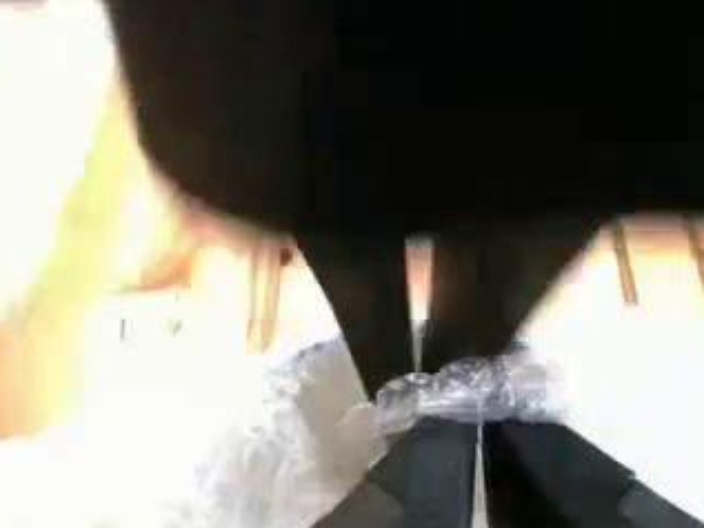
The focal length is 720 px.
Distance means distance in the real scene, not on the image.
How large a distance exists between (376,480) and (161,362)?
0.706 feet

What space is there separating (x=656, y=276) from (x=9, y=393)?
9.91 inches

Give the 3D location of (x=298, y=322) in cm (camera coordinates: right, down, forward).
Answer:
(-2.0, 2.3, 28.0)

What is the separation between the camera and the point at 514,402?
0.317 feet

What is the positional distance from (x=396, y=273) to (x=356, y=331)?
0.012 meters

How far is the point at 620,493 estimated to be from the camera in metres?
0.067

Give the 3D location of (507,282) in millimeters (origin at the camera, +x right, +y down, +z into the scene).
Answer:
(23, 3, 103)

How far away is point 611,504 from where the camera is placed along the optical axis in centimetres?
6.5

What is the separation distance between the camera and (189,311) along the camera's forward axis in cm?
29.2

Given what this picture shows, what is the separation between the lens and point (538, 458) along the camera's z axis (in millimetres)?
78

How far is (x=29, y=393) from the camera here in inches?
10.88

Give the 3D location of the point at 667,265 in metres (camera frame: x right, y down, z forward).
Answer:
(0.126, 0.000, 0.277)

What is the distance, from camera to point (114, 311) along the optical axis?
29.8 cm

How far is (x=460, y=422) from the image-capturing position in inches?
3.59

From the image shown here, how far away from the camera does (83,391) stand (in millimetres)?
274
